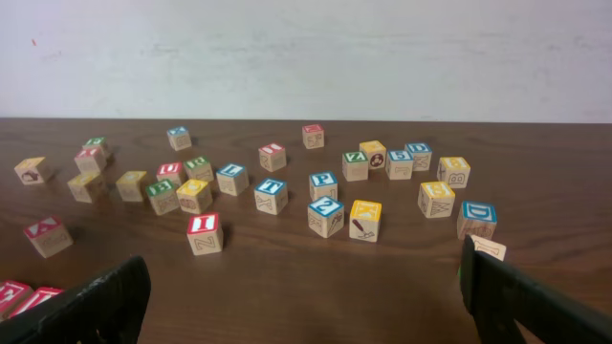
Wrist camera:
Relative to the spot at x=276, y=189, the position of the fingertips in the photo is lower.
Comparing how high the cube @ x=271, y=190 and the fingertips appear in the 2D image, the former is higher.
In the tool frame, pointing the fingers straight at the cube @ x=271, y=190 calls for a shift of 40 millimetres left and 104 millimetres down.
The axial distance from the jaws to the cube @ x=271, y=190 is 255 millimetres.
